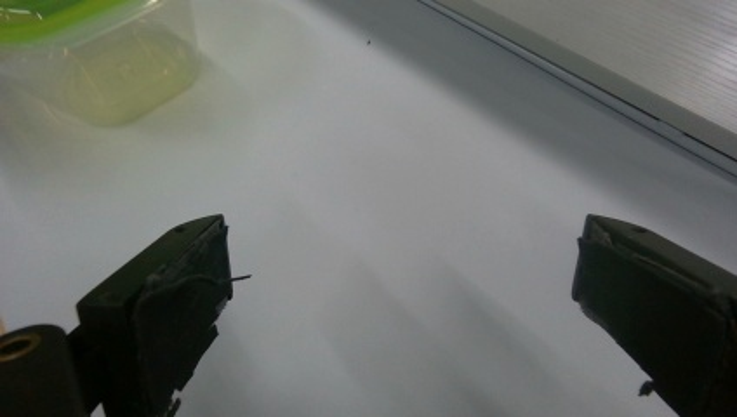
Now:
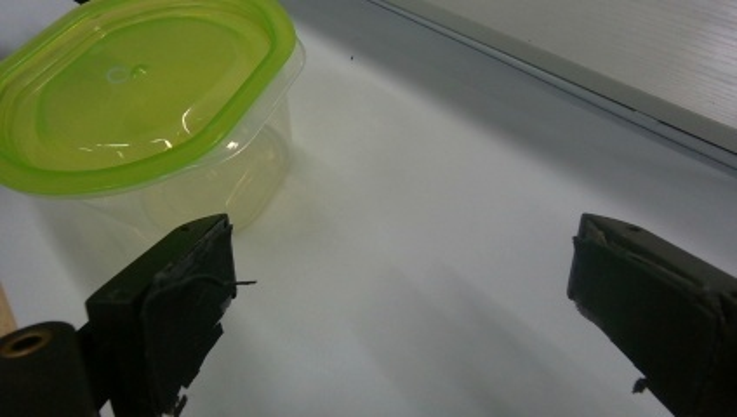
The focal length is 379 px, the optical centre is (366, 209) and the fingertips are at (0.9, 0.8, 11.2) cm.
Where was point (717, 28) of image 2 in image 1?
out of view
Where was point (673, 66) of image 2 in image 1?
[700, 78]
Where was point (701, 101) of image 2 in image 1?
[728, 116]
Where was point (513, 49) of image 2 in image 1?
[536, 46]
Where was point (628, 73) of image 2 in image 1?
[655, 82]
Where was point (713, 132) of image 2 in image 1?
[734, 147]
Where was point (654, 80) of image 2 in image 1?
[681, 91]
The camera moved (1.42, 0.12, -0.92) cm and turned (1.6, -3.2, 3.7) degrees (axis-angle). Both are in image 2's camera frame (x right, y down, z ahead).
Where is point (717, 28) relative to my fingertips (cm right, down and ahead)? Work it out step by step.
In image 1: out of view, so can't triangulate
Depth by eye: about 17.1 cm
Right of the camera = (x - centre x) * depth / focal length = (717 - 366) * 17.1 / 379 = 15.8 cm
Down from the camera = (y - centre y) * depth / focal length = (28 - 209) * 17.1 / 379 = -8.2 cm
Offset = (right, down, depth) - fingertips = (15.8, -8.2, 17.1) - (0.9, 0.8, 11.2) = (14.9, -9.0, 5.9) cm
If I closed now, would that point be between the fingertips? no
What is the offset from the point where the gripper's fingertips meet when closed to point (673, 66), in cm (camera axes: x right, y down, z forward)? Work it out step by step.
In image 1: (700, 78)
Lens distortion: small
Corrected for the turn = (700, 78) rotated by (-1.6, 3.2, -3.7) degrees = (726, 60)
Parallax in x = 726 - 673 = 53 px
Pixels from centre = 726 - 366 = 360 px
Depth = (focal length * move right - pixels from centre * move ahead) / parallax = (379 * 1.42 - 360 * (-0.92)) / 53 = (538.18 - (-331.2)) / 53 = 869.38 / 53 = 16.4 cm
Right of the camera: about 13.4 cm
Down from the camera: about -6.3 cm
Offset = (right, down, depth) - fingertips = (13.4, -6.3, 16.4) - (0.9, 0.8, 11.2) = (12.5, -7.1, 5.2) cm
If I closed now, would that point be between the fingertips? no
